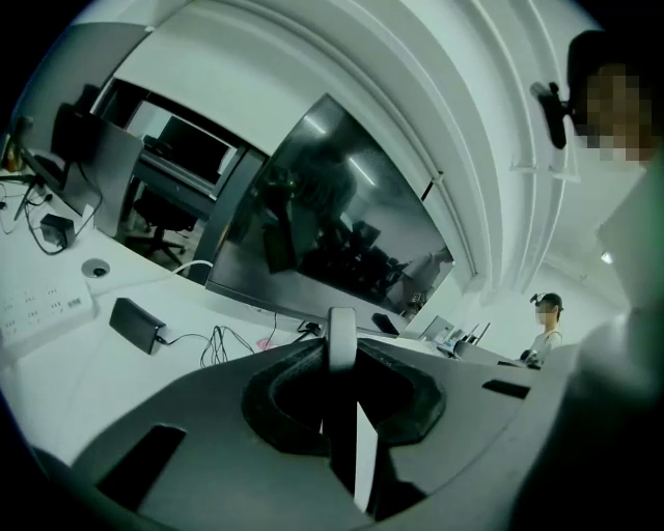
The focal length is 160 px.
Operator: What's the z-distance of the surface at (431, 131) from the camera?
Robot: about 57.7 cm
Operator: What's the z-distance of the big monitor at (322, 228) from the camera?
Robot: about 24.9 cm
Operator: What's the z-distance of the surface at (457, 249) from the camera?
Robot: about 127.8 cm
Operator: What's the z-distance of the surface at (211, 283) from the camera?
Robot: about 21.7 cm
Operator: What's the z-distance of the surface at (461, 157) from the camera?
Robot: about 59.9 cm
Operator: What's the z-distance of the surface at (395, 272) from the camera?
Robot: about 36.9 cm
